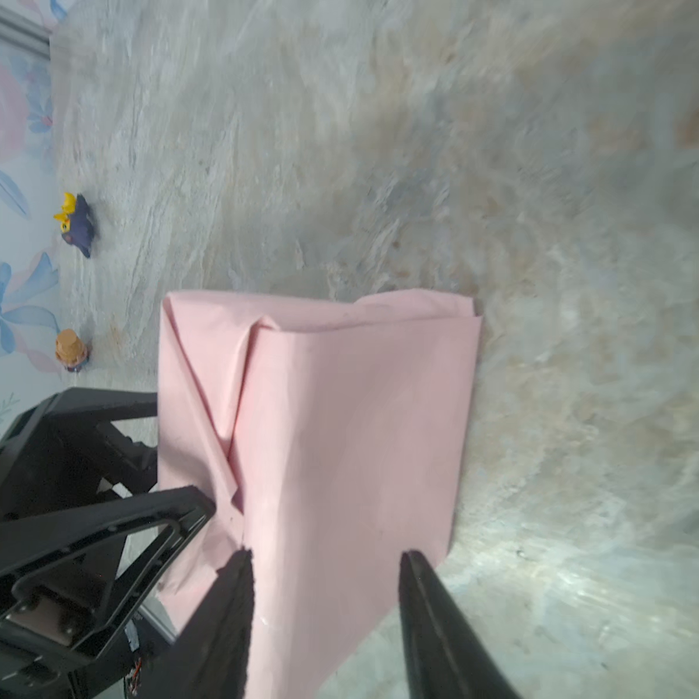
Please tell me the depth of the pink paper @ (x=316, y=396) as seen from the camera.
12.3 cm

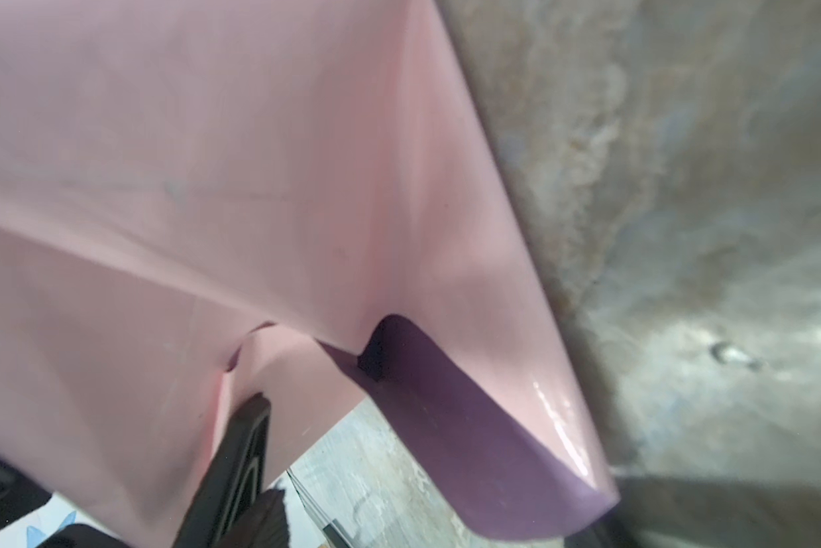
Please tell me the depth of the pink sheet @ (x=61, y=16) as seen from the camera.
5.6 cm

